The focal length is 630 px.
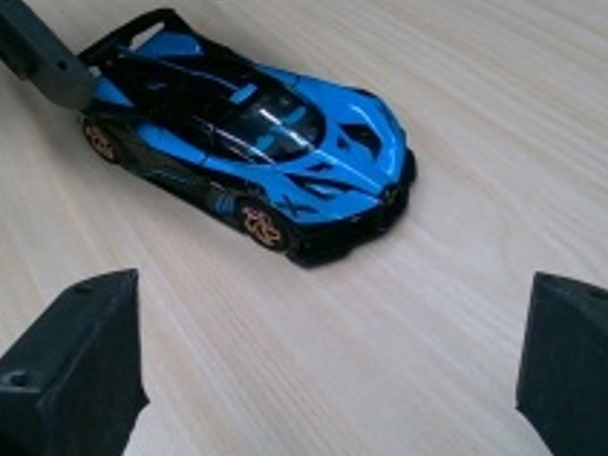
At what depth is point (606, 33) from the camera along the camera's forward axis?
0.290 m

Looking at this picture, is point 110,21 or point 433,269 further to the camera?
point 110,21

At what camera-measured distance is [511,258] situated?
207 mm

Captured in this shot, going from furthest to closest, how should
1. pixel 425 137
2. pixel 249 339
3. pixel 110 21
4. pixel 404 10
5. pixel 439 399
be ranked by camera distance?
pixel 110 21, pixel 404 10, pixel 425 137, pixel 249 339, pixel 439 399

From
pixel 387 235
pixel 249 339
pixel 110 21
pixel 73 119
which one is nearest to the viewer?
pixel 249 339

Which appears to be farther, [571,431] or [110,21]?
[110,21]

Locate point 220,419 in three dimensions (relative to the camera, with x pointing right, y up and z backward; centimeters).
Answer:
(-2.4, -5.5, -17.7)

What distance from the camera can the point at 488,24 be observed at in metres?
0.307

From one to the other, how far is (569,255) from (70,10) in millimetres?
311

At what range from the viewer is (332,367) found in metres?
0.185

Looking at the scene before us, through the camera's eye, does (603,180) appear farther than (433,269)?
Yes

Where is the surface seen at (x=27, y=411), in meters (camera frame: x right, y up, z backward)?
(-0.029, -0.019, -0.062)

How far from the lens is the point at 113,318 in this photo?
0.275 feet

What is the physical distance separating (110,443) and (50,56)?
0.151m

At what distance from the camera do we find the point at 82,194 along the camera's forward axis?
253mm

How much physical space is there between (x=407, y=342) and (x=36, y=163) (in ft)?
0.594

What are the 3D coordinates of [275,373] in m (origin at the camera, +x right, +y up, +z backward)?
(-0.009, -0.044, -0.185)

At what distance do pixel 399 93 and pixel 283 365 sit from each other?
0.141 metres

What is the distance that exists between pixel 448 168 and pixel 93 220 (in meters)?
0.137

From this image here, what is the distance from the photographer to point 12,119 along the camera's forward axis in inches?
11.69

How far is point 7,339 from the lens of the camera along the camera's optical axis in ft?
0.672

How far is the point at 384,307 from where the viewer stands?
7.81 inches

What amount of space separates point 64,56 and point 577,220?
17.7cm
